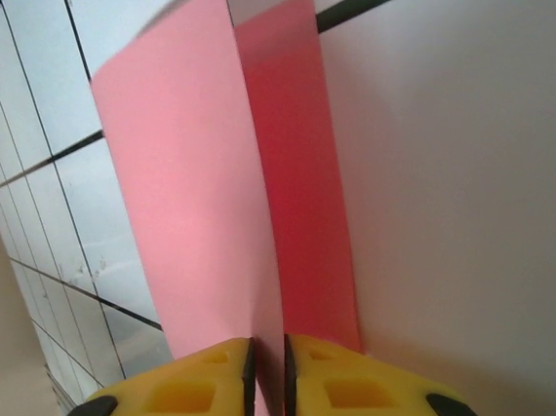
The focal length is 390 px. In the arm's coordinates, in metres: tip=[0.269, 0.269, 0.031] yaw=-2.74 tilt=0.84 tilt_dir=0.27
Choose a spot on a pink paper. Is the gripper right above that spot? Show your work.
Pink paper: at (171, 97)
Spot straight below the gripper: (269, 355)
Offset right in the picture ≈ -0.049 m
Offset up in the picture ≈ 0.058 m
Picture right, in the arm's axes = (cos(yaw), sin(yaw)) = (cos(-2.74), sin(-2.74)) = (-0.920, -0.391)
Picture up, in the arm's axes = (-sin(yaw), cos(yaw)) = (0.391, -0.920)
Move = offset right × picture right + offset up × picture up = -0.049 × (-0.920, -0.391) + 0.058 × (0.391, -0.920) = (0.068, -0.034) m
Goal = tip + move = (0.269, 0.269) + (0.068, -0.034) = (0.337, 0.235) m
Length of the move = √(0.068² + (-0.034)²) = 0.076 m
Lined up (within 0.02 m)? 0.076 ≥ 0.02, so no
